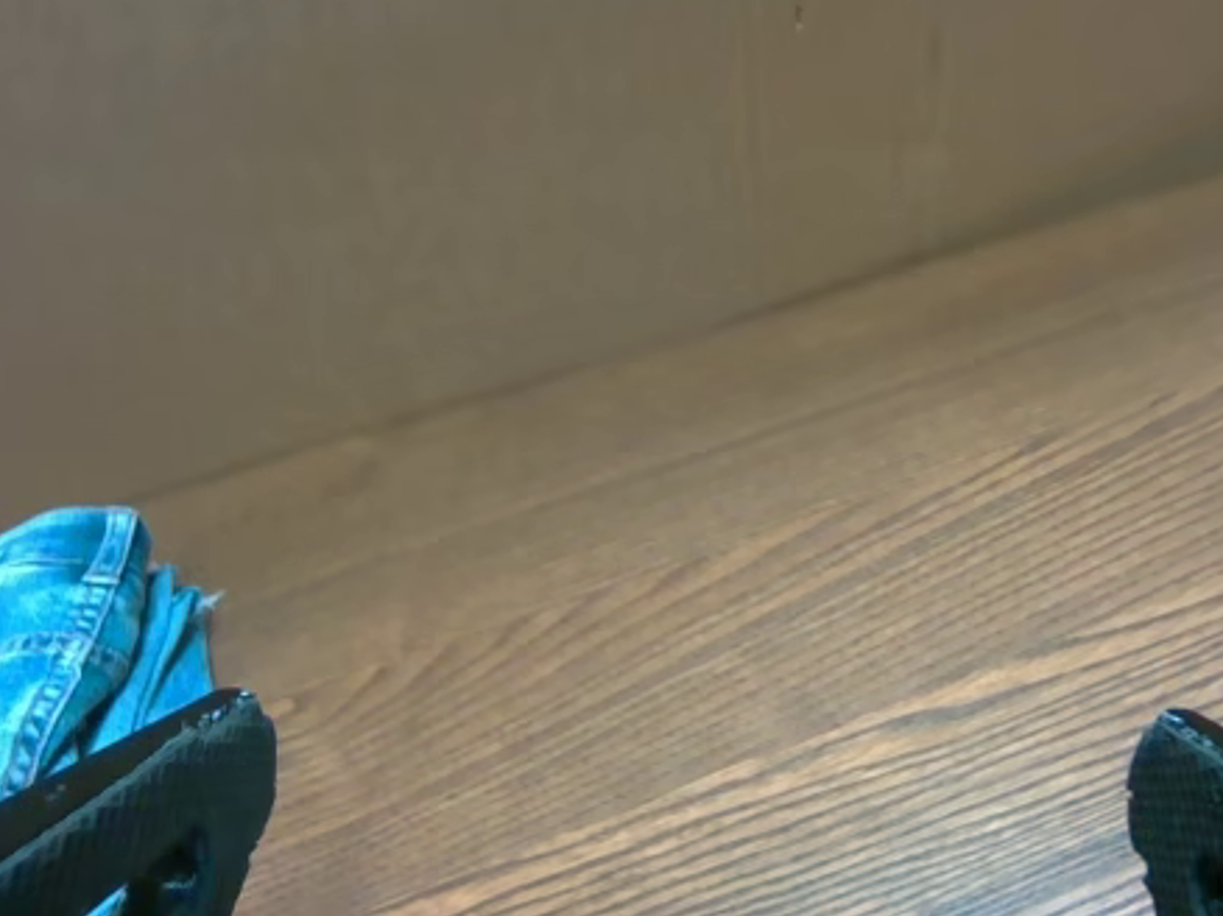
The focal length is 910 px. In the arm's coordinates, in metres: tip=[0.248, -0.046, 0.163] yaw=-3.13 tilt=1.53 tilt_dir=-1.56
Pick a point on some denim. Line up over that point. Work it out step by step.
Denim: at (15, 666)
Where the gripper would land: below the picture
Gap right in the picture ≈ -0.287 m
Gap up in the picture ≈ 0.187 m
Picture right, in the arm's axes = (cos(yaw), sin(yaw)) = (cos(-3.13), sin(-3.13)) = (-1.000, -0.012)
Picture up, in the arm's axes = (-sin(yaw), cos(yaw)) = (0.012, -1.000)
Move = gap right * picture right + gap up * picture up = -0.287 * (-1.000, -0.012) + 0.187 * (0.012, -1.000) = (0.289, -0.184) m
Goal = tip + move = (0.248, -0.046) + (0.289, -0.184) = (0.537, -0.230) m
Length of the move = sqrt(0.289^2 + (-0.184)^2) = 0.343 m
Lined up before moving (within 0.02 m)? 0.343 >= 0.02, so no
